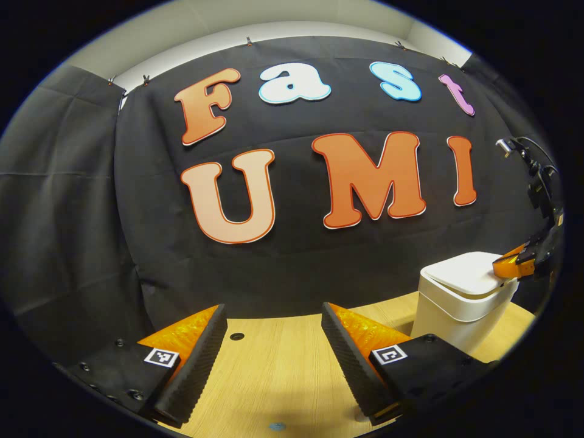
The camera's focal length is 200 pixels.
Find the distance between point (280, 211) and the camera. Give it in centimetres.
53.5 cm
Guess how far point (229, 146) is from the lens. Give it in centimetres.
52.9 cm
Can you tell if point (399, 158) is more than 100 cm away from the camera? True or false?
false
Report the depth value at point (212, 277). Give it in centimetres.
57.1 cm
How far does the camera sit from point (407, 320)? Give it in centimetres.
43.5 cm
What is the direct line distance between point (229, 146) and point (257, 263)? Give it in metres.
0.410 m
